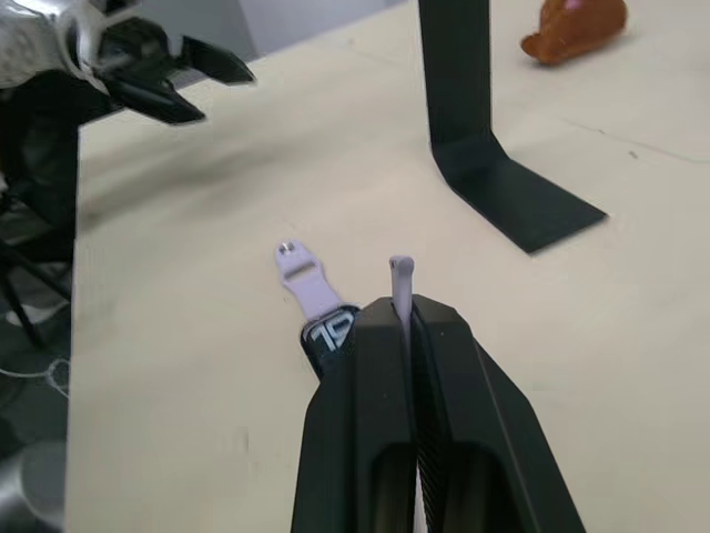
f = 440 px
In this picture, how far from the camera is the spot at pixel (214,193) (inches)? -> About 15.1 inches.
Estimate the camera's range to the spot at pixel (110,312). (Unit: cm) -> It's about 29.2 centimetres away.
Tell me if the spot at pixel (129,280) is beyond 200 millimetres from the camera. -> Yes
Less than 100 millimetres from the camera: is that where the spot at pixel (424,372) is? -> Yes
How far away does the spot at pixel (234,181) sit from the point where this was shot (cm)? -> The spot at pixel (234,181) sits about 39.3 centimetres away.
